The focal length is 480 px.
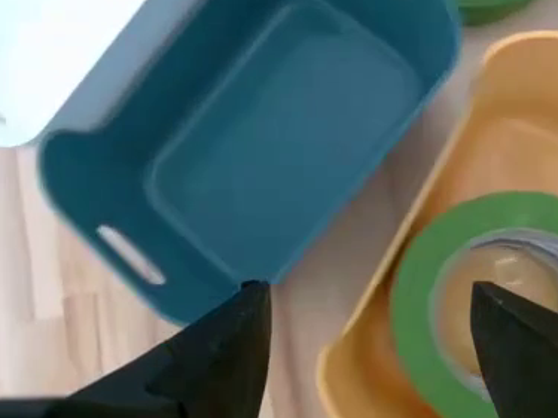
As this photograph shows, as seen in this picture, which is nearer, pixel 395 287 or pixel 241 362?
pixel 241 362

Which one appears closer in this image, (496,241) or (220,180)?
(496,241)

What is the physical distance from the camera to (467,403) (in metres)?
0.21

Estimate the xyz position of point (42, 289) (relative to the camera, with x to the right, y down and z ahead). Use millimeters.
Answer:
(-164, 57, 353)

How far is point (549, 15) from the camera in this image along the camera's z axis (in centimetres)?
27.5

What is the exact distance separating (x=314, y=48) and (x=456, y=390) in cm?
21.8

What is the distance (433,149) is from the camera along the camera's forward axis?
0.948 feet

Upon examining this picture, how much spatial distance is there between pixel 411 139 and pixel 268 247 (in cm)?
11.2

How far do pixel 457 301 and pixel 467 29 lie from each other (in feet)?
0.54

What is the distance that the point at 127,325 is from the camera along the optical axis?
0.33m

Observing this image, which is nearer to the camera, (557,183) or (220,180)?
(557,183)

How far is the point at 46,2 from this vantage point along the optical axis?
36.4cm

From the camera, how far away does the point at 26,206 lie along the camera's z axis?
363 mm

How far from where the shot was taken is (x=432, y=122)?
0.29 meters

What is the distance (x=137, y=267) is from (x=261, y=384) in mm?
176

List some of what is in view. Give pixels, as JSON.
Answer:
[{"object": "green ring", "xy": [424, 308]}]

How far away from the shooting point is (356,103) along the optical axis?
0.30m

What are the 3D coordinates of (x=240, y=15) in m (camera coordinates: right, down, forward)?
(-0.023, -0.119, 0.305)
